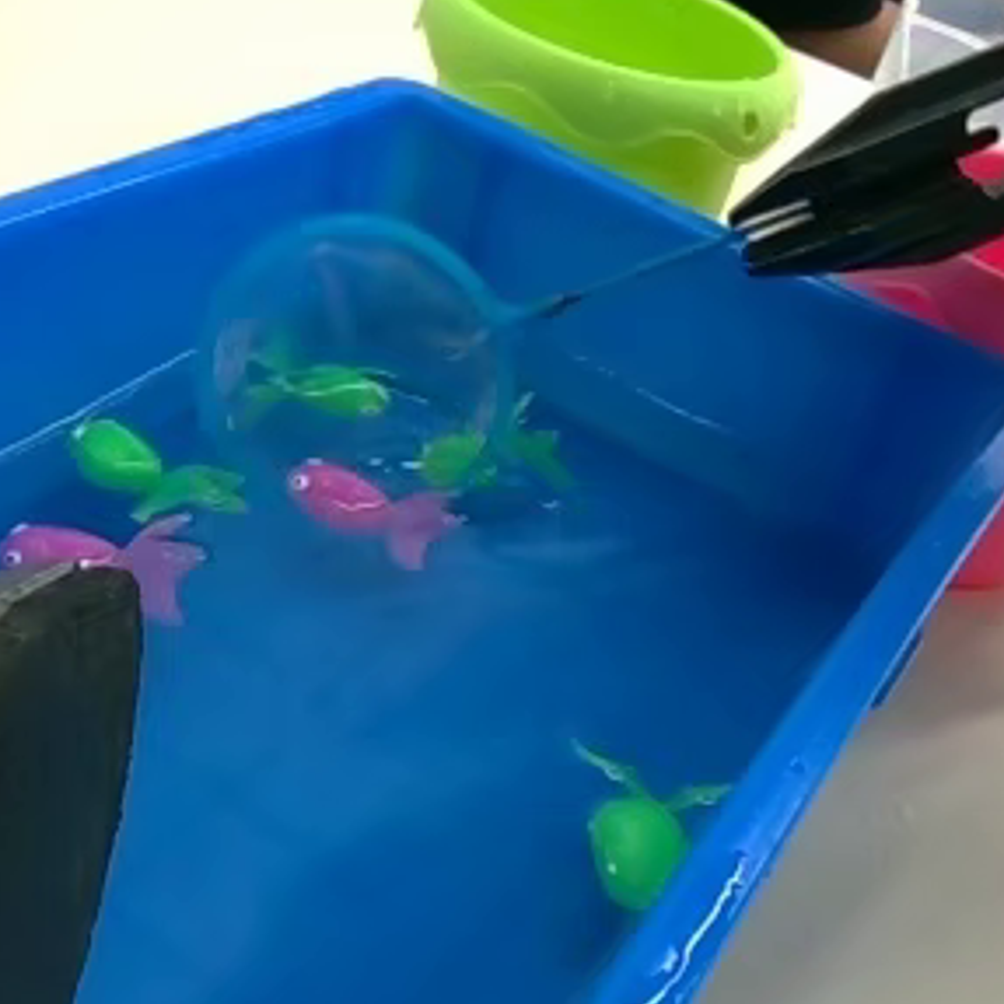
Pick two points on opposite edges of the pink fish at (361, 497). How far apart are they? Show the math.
Actual span ≈ 3.5 cm
Endpoints: (302, 465), (435, 537)
Span in the image = sqrt((435 - 302)^2 + (537 - 465)^2) = 151 px
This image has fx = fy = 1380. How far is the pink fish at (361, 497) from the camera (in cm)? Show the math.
Depth = focal length * actual span / span in the image = 1380 * 3.5 / 151 = 32.0 cm
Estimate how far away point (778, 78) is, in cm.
40.0
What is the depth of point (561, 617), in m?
0.316
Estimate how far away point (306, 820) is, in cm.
25.6
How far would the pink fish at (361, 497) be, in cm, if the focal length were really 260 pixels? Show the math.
Depth = focal length * actual span / span in the image = 260 * 3.5 / 151 = 6.0 cm
